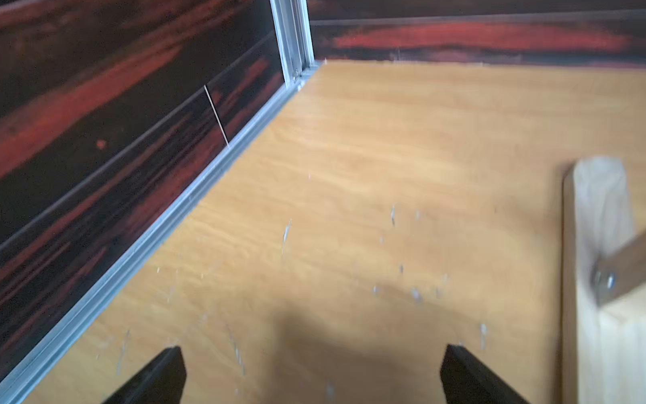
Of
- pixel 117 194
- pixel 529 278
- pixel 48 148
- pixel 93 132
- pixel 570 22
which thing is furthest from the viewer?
pixel 570 22

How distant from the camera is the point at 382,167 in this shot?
25.4 centimetres

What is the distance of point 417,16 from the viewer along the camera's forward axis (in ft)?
1.194

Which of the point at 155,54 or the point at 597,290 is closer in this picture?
the point at 597,290

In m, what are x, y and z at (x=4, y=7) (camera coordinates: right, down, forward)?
(-0.224, -0.127, 0.180)

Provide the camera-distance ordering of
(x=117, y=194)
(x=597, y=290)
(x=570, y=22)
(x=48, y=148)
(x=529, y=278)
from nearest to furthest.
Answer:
(x=597, y=290)
(x=529, y=278)
(x=48, y=148)
(x=117, y=194)
(x=570, y=22)

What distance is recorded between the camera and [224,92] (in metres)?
0.381

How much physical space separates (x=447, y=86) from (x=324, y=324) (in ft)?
0.979

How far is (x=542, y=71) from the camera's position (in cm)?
32.6

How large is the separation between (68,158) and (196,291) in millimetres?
173

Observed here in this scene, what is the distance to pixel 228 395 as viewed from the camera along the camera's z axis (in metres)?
0.144

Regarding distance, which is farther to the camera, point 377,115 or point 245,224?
point 377,115

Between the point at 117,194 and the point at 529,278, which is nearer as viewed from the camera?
the point at 529,278

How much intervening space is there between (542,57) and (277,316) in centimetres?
41.3

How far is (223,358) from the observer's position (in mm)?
157

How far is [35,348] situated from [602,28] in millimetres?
636

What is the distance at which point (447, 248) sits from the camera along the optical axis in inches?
7.43

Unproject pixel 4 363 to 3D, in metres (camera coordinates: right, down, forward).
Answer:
(-0.270, 0.128, 0.211)

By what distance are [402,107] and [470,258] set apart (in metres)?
0.189

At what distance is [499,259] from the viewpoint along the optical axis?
0.585 ft

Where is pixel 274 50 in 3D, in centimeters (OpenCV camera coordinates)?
(-8.5, -24.3, 46.6)

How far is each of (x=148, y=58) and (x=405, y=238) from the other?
0.306 metres

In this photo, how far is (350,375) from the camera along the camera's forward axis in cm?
14.4
